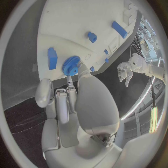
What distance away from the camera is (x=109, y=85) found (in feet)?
3.109

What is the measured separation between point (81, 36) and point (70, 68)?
6.6 cm

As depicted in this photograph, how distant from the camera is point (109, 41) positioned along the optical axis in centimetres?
13.5

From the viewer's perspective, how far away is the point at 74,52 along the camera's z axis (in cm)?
10.6

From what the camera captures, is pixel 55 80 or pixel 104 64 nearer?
pixel 55 80

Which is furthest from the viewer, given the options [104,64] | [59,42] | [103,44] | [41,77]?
[104,64]

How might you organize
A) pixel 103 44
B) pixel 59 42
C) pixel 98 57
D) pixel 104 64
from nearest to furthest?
pixel 59 42, pixel 103 44, pixel 98 57, pixel 104 64

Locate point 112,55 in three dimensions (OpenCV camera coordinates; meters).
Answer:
(0.242, -0.181, 0.304)

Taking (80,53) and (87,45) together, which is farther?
(80,53)

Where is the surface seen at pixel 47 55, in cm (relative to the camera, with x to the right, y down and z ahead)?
(-6.6, -4.2, 6.7)

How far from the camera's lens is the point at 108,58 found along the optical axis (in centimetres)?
30.1

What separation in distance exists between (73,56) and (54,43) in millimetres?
55

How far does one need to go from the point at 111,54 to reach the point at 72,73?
0.300 metres

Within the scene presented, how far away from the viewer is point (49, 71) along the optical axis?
101 millimetres

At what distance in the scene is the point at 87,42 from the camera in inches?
3.51

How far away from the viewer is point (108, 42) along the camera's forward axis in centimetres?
14.1

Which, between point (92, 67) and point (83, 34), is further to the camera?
point (92, 67)

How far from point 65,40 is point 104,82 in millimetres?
1052

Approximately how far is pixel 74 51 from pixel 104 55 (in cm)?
20.3

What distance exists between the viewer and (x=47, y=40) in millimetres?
49

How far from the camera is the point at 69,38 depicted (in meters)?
0.061

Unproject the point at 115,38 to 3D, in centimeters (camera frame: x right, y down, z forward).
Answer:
(13.6, -15.0, 13.0)
